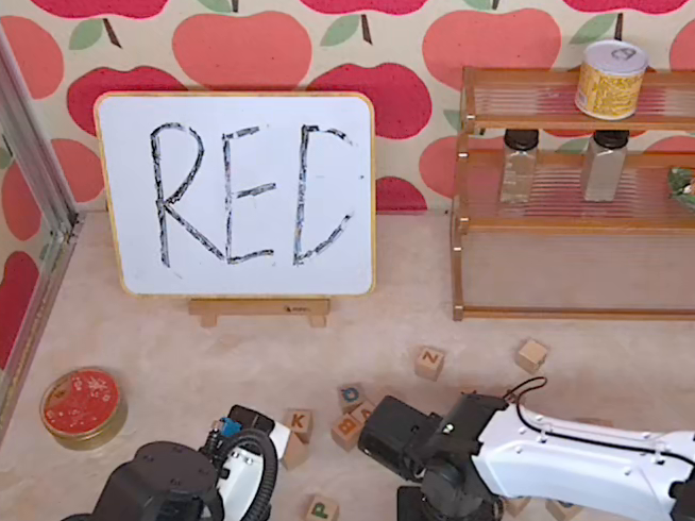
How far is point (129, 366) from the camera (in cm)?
104.8
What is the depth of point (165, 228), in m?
1.023
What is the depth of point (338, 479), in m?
0.949
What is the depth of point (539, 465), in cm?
59.3
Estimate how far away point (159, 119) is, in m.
0.961
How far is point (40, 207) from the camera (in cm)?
122.5
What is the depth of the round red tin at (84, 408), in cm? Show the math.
True size ≈ 10.2 cm
Edges: (44, 424), (125, 393)
Apparent size = √((125 − 44)² + (424 − 393)²) = 87 px
Focal length ≈ 780 px
Distance = focal length × true size ÷ apparent size = 780 × 10.2 ÷ 87 = 91.4 cm
